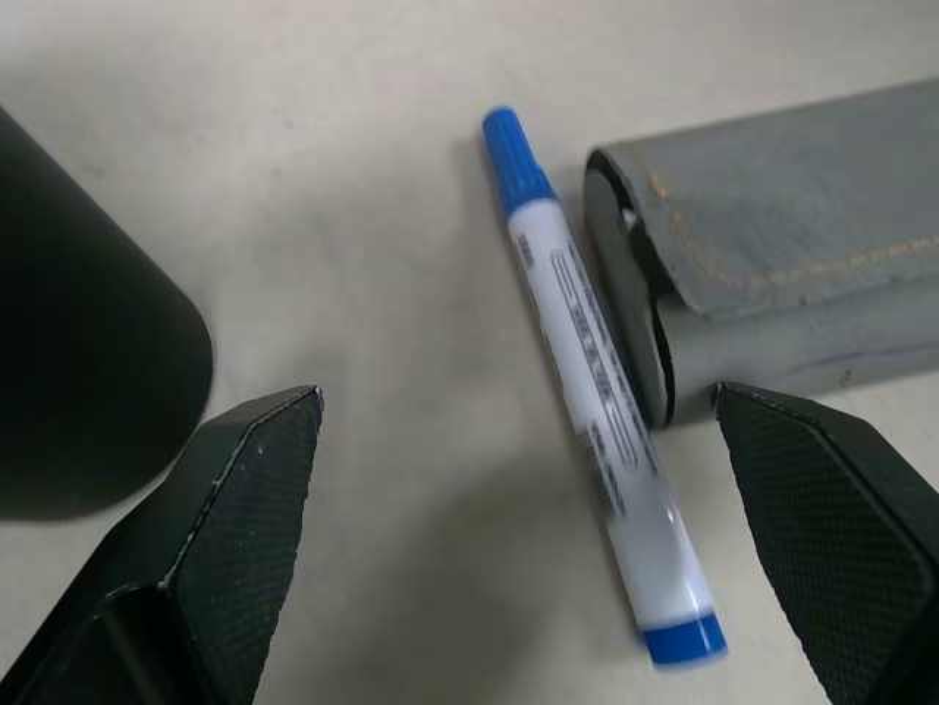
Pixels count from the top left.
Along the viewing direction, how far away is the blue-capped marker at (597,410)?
around 11.3 centimeters
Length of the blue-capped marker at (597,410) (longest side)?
around 12.9 centimeters
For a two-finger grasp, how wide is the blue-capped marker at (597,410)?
around 1.3 centimeters
